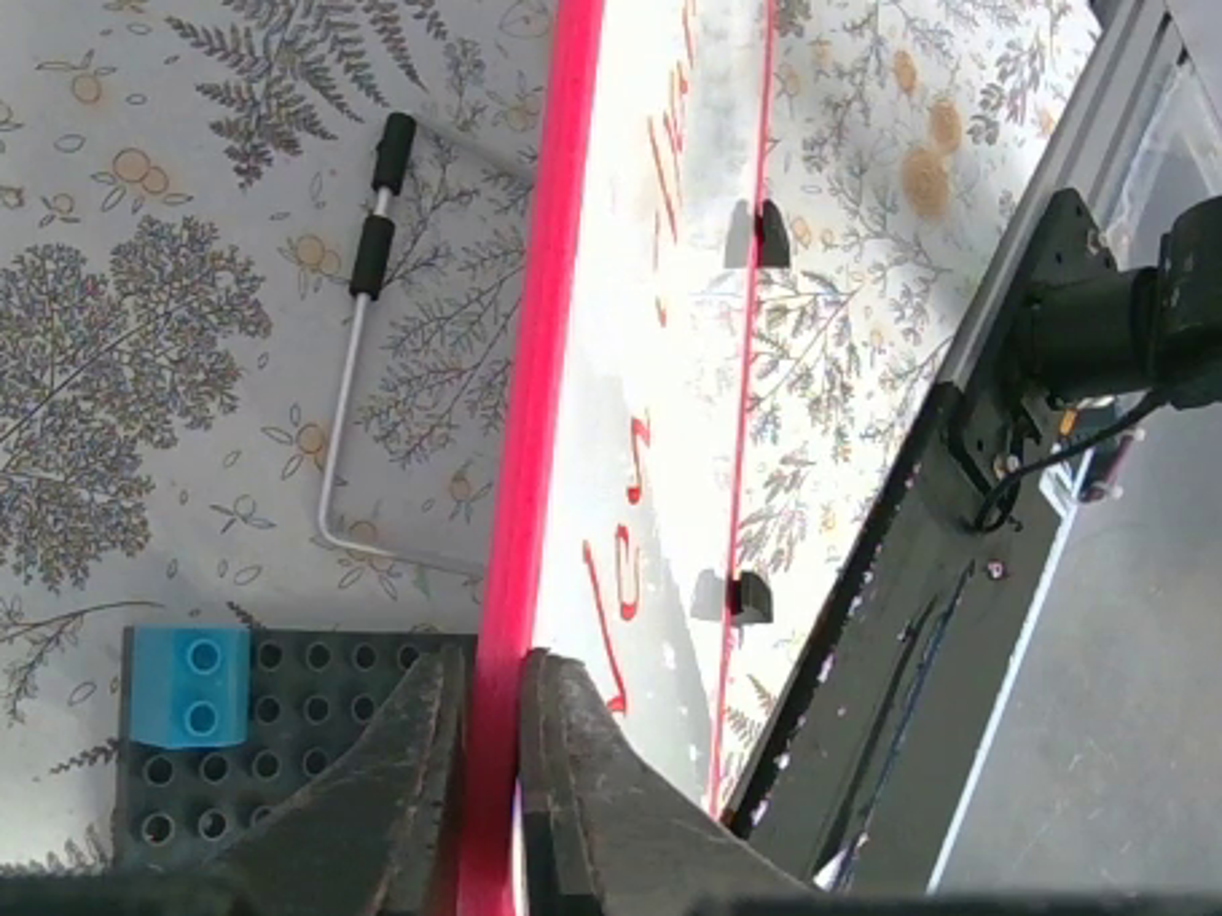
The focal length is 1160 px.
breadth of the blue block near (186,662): 32 millimetres
